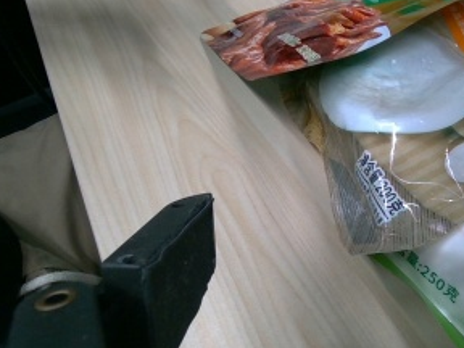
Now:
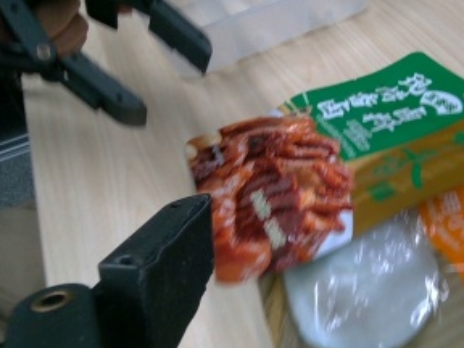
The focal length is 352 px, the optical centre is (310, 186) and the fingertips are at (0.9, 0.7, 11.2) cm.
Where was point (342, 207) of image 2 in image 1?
[374, 26]
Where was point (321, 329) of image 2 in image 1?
[370, 116]
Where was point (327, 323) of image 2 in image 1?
[376, 112]
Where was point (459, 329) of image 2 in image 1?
out of view
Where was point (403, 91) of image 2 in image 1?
out of view
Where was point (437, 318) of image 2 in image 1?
out of view
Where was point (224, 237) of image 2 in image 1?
[256, 67]
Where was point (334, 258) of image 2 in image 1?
[373, 69]
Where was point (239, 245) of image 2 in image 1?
[272, 68]
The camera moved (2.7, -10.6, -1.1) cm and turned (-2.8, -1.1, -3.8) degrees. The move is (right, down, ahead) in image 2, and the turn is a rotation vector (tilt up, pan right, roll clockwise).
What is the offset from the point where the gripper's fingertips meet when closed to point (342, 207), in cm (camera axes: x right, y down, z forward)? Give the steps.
Same point in image 1: (374, 26)
Lens distortion: small
Without the rotation = (374, 26) rotated by (2.8, 1.1, 3.8) degrees = (394, 9)
Parallax in y = 9 - 207 = -198 px
Pixels from centre = 9 - 186 = -177 px
Depth = (focal length * move down - pixels from centre * move ahead) / parallax = (352 * (-10.6) - (-177) * (-1.1)) / (-198) = (-3731.2 - 194.7) / (-198) = -3925.9 / (-198) = 19.8 cm
Right of the camera = (x - centre x) * depth / focal length = (342 - 310) * 19.8 / 352 = 1.8 cm
Down from the camera = (y - centre y) * depth / focal length = (207 - 186) * 19.8 / 352 = 1.2 cm
From the fingertips = (right, down, depth) - fingertips = (1.8, 1.2, 19.8) - (0.9, 0.7, 11.2) = (0.9, 0.5, 8.6) cm
Between the fingers? no
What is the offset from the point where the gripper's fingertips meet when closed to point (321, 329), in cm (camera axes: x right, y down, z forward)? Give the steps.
Same point in image 1: (370, 116)
Lens distortion: small
Without the rotation = (370, 116) rotated by (2.8, 1.1, 3.8) degrees = (383, 102)
Parallax in y = 102 - 329 = -227 px
Pixels from centre = 102 - 186 = -84 px
Depth = (focal length * move down - pixels from centre * move ahead) / parallax = (352 * (-10.6) - (-84) * (-1.1)) / (-227) = (-3731.2 - 92.4) / (-227) = -3823.6 / (-227) = 16.8 cm
Right of the camera = (x - centre x) * depth / focal length = (321 - 310) * 16.8 / 352 = 0.5 cm
Down from the camera = (y - centre y) * depth / focal length = (329 - 186) * 16.8 / 352 = 6.8 cm
From the fingertips = (right, down, depth) - fingertips = (0.5, 6.8, 16.8) - (0.9, 0.7, 11.2) = (-0.4, 6.1, 5.6) cm
Between the fingers? no
